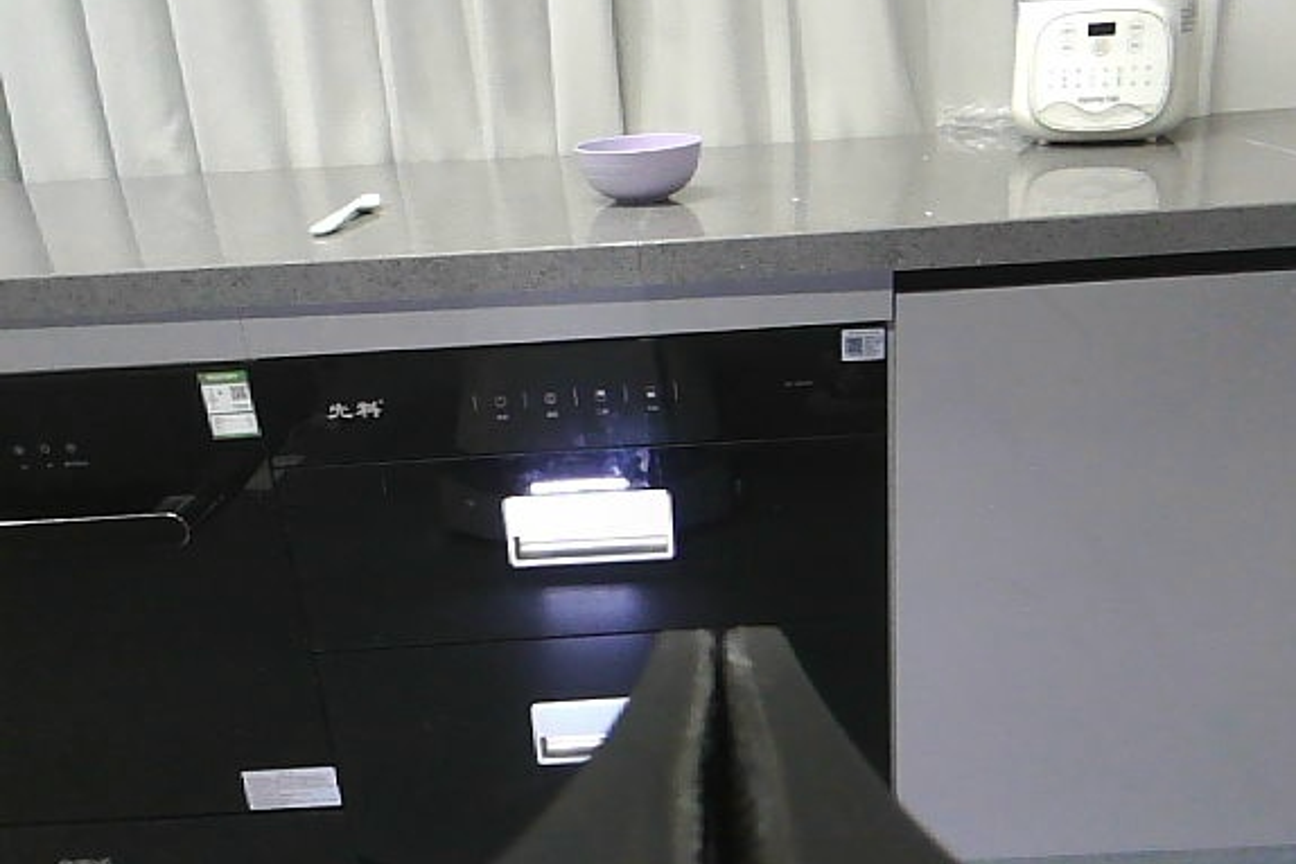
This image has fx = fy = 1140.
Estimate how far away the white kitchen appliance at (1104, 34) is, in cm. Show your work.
True size ≈ 19.2 cm
Opposite edges: (1017, 34), (1195, 34)
Size in the image = 1195 − 1017 = 178 px
Depth = focal length × true size ÷ size in the image = 1140 × 19.2 ÷ 178 = 123.0 cm
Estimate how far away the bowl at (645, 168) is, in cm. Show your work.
True size ≈ 11.2 cm
Opposite edges: (581, 168), (694, 168)
Size in the image = 694 − 581 = 113 px
Depth = focal length × true size ÷ size in the image = 1140 × 11.2 ÷ 113 = 113.0 cm
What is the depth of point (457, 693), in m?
1.181
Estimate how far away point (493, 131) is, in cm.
158.0
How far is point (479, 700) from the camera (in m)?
1.184
